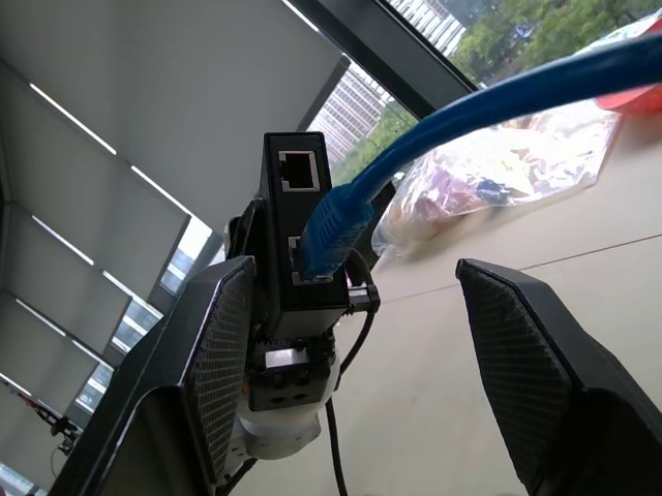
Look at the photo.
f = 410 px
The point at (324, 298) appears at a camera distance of 12.7 cm.
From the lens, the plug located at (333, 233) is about 9.7 cm away.
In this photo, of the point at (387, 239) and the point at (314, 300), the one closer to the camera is the point at (314, 300).
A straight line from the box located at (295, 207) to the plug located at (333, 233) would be 4.0 cm long.
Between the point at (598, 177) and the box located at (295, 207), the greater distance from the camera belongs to the point at (598, 177).
